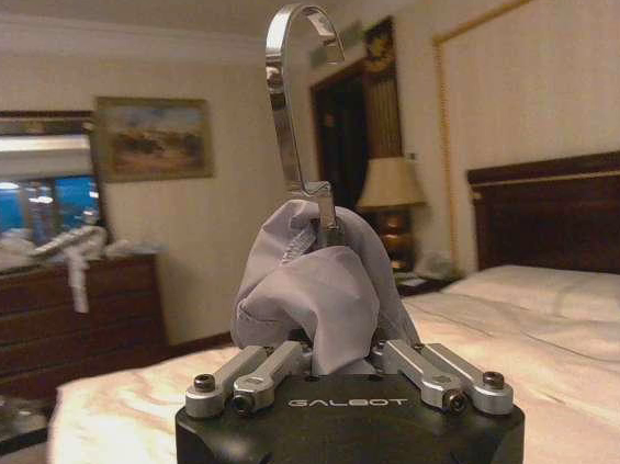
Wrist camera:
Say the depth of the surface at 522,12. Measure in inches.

83.4 inches

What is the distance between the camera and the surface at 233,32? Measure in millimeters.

3557 millimeters

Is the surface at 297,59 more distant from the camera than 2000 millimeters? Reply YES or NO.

YES

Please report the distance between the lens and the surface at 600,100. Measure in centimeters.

186.2 centimeters

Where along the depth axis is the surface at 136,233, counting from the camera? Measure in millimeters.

3294 millimeters

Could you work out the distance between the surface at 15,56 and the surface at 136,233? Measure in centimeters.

141.2 centimeters

